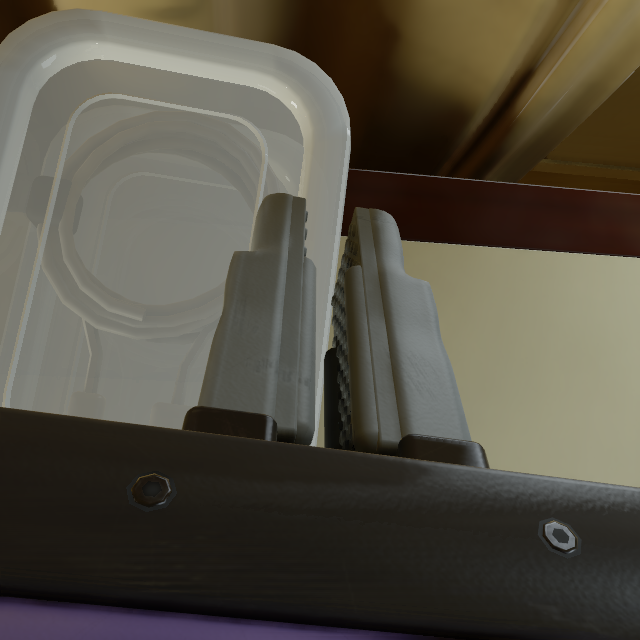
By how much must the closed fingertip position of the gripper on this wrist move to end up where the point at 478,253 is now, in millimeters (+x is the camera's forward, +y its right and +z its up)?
(122, 72, 13)

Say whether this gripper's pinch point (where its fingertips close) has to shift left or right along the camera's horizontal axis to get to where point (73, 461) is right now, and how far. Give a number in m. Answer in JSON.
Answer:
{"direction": "left", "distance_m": 0.025}

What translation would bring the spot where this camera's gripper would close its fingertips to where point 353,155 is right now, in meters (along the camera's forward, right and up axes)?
(0.274, 0.024, 0.098)

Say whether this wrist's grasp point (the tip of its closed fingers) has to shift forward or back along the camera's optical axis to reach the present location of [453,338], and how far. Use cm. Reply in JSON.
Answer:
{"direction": "forward", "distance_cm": 11.2}

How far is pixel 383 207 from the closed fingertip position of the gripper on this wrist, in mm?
127

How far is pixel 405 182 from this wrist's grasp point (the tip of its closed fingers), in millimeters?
137

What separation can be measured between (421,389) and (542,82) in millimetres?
250

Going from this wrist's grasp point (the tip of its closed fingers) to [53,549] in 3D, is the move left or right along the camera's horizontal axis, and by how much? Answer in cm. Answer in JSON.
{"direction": "left", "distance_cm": 2.4}

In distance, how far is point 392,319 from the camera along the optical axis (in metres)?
0.108

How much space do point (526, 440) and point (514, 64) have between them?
0.175 metres

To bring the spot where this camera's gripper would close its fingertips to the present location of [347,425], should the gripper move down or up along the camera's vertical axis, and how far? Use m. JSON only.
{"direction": "down", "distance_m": 0.036}

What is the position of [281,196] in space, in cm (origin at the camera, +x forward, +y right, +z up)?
(14.0, -0.9, 2.8)

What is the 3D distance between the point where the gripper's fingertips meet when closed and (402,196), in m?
0.133

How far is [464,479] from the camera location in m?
0.069

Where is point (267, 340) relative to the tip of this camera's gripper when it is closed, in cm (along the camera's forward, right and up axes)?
(-5.6, -0.8, -2.1)

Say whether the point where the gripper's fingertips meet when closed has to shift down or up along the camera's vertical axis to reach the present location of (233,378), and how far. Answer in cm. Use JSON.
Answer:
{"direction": "down", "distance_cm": 2.6}

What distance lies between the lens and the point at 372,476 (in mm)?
67

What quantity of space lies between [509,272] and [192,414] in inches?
8.74

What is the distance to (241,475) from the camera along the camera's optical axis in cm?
6.4

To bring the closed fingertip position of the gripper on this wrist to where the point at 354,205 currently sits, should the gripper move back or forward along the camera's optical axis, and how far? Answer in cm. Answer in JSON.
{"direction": "forward", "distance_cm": 11.8}
